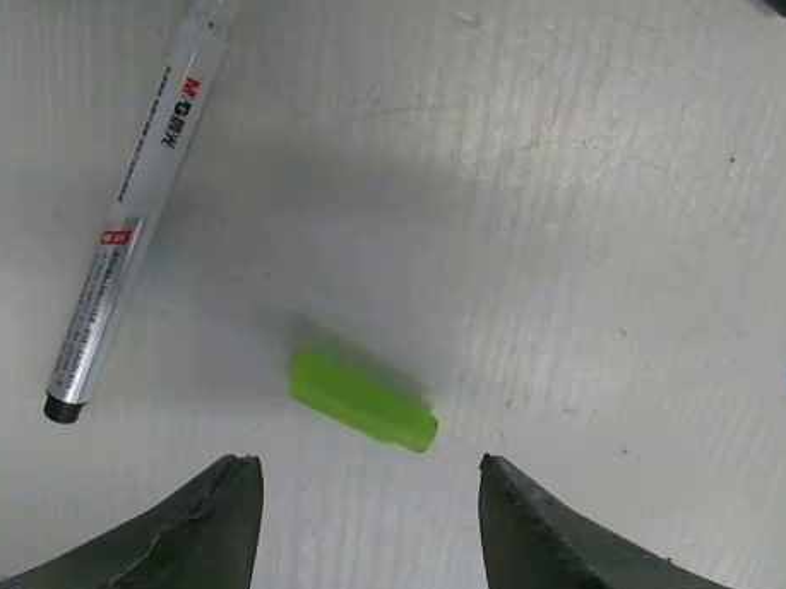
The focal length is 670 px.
Question: To get the black cap at (60, 411) more centred, should the arm rotate the camera a bit left?
Answer: yes

Question: A bar sliding in from the right side of the image would reach which one last, the white pen at (201, 43) or the light green pen cap at (326, 386)?
Answer: the white pen

Question: If one sentence says the white pen at (201, 43) is not left of centre and another says the white pen at (201, 43) is not right of centre, which sentence is wrong, the second or the first?
Answer: the first

Question: With the gripper at the image centre, which of its sides is more likely to bump the black cap at (60, 411), right or left?
Answer: left

Question: If a horizontal line sweeps up the photo from its bottom edge, which would it touch first, the white pen at (201, 43) or the light green pen cap at (326, 386)?
Answer: the light green pen cap

